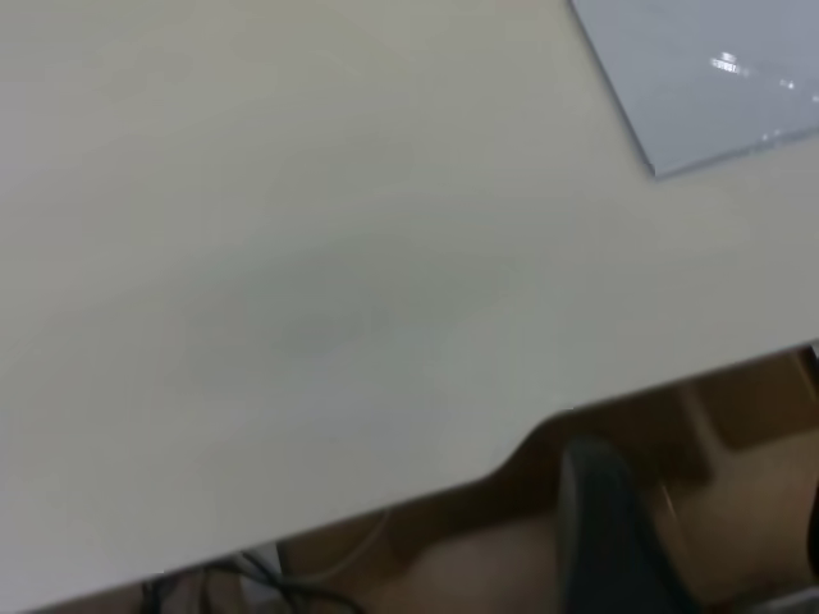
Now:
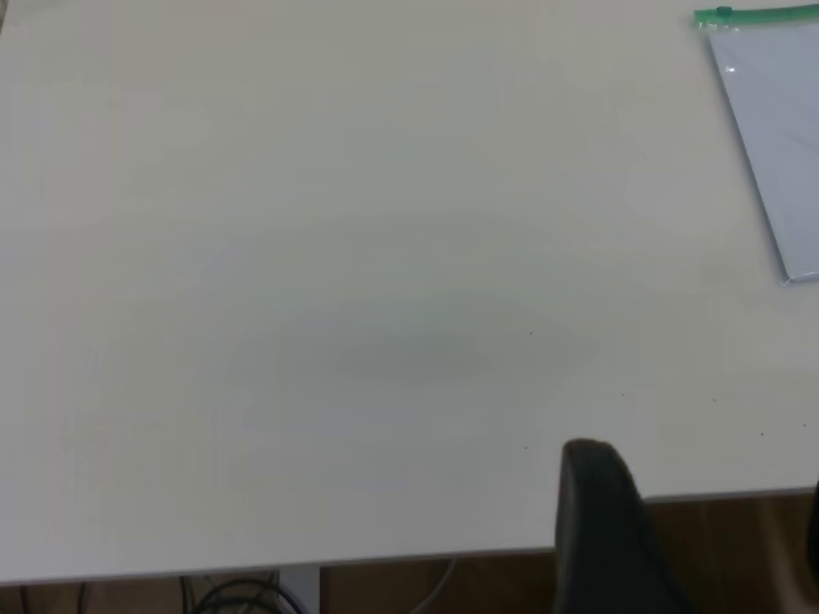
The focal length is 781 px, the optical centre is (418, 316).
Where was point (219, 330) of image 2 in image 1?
[99, 340]
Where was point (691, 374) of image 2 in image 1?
[579, 285]
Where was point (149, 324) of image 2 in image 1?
[22, 349]
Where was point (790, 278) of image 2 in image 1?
[656, 173]
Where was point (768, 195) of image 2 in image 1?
[623, 91]
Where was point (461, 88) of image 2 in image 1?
[299, 32]
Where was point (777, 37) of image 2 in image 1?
out of view
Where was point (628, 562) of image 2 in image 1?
on the gripper
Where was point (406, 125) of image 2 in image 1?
[249, 83]
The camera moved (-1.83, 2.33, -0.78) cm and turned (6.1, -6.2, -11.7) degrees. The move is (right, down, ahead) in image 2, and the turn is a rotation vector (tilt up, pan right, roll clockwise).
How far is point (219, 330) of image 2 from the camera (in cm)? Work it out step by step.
Match in image 1: (99, 340)
Lens distortion: small
Without the rotation = (99, 340) rotated by (-6.1, 6.2, 11.7) degrees = (186, 366)
Shift in y = 366 − 330 = 36 px
Pixels from centre = 366 − 316 = 50 px
Depth = (focal length × move down − pixels from centre × move ahead) / shift = (781 × 2.33 − 50 × (-0.78)) / 36 = (1819.73 − (-39)) / 36 = 1858.73 / 36 = 51.6 cm
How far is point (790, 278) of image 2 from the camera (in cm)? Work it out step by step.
Match in image 1: (656, 173)
Lens distortion: small
Without the rotation = (656, 173) rotated by (-6.1, 6.2, 11.7) degrees = (765, 314)
Shift in y = 314 − 278 = 36 px
Pixels from centre = 314 − 316 = -2 px
Depth = (focal length × move down − pixels from centre × move ahead) / shift = (781 × 2.33 − (-2) × (-0.78)) / 36 = (1819.73 − 1.56) / 36 = 1818.17 / 36 = 50.5 cm
